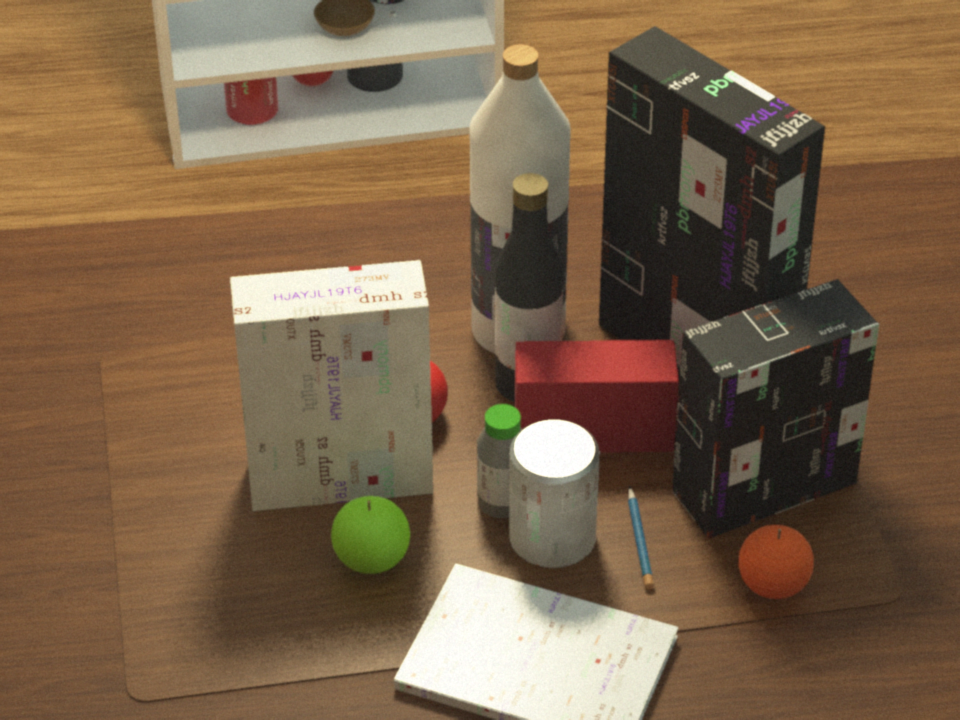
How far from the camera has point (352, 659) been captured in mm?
2022

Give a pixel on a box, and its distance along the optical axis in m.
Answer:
[335,383], 2.055 m

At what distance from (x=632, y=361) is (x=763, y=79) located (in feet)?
6.227

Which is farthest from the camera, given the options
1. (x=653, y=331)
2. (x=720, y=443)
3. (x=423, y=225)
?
(x=423, y=225)

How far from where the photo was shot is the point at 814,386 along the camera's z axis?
2050 millimetres

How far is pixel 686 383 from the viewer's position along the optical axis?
2.058 metres

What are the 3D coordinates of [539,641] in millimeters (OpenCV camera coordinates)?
(49, 230, 2020)

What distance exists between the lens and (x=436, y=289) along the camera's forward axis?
236.0 cm

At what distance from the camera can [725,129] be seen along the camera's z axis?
203.7cm

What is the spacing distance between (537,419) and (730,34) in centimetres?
201.6

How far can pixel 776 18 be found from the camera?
409.4 centimetres

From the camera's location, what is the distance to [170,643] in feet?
6.679

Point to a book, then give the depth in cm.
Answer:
(533, 653), 201.1 cm

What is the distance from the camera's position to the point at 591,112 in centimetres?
390.9

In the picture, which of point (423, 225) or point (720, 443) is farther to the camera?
point (423, 225)

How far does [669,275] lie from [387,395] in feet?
0.963

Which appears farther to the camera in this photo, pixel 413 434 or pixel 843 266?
pixel 843 266

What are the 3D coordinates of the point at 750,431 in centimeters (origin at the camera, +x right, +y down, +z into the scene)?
(22.4, 5.9, 204.9)

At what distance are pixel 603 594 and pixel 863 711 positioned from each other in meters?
0.239
